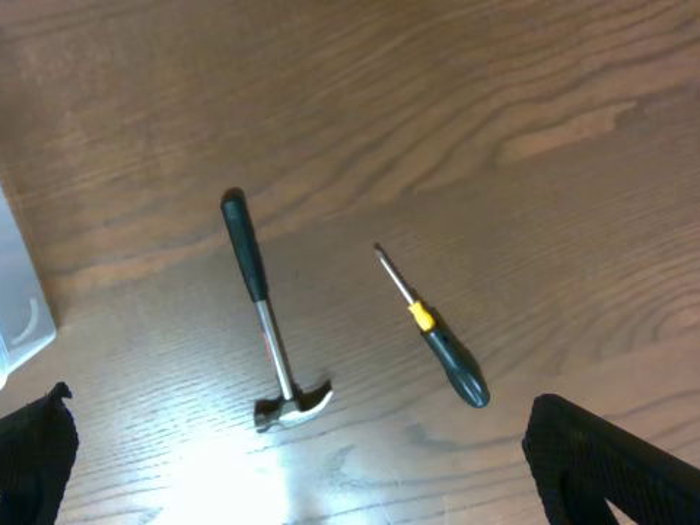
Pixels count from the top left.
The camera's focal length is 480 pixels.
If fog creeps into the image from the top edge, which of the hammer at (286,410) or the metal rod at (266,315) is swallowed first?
the metal rod
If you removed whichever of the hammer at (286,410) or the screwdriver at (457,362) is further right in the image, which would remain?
the hammer
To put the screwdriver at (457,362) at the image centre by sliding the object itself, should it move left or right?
left
